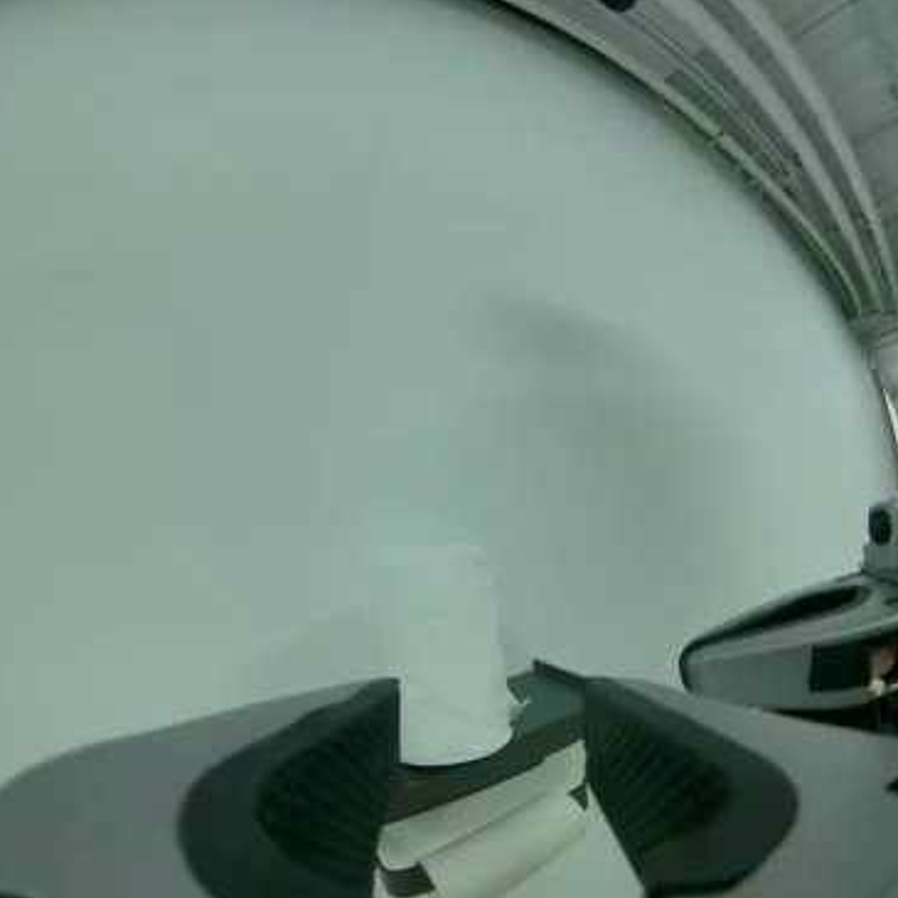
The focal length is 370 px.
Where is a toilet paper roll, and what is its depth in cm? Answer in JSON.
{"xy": [434, 601], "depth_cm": 16.9}
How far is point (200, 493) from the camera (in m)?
0.19
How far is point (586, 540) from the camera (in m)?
0.32
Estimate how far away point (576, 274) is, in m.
0.39
